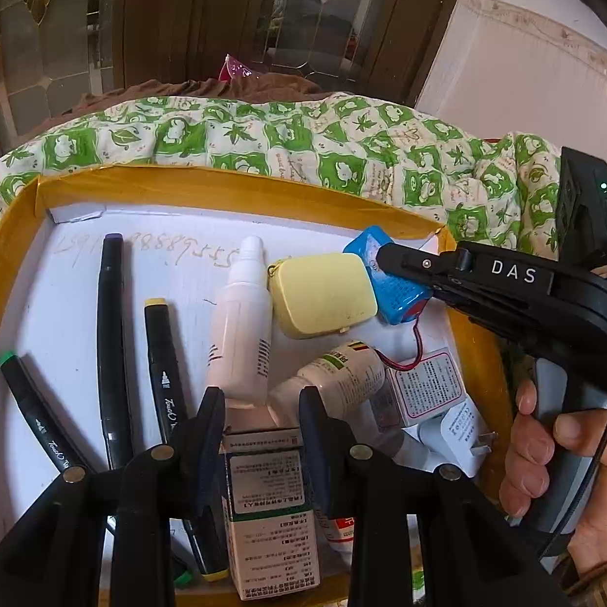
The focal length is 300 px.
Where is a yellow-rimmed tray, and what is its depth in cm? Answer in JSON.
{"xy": [222, 187], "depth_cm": 17.8}
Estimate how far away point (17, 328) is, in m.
0.131
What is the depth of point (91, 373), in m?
0.138
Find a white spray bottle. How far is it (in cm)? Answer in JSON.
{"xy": [241, 329], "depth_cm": 13.7}
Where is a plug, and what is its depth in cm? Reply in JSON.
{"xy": [466, 437], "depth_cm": 14.2}
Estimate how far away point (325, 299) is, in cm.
16.6
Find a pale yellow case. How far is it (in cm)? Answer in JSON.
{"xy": [322, 292], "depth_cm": 16.6}
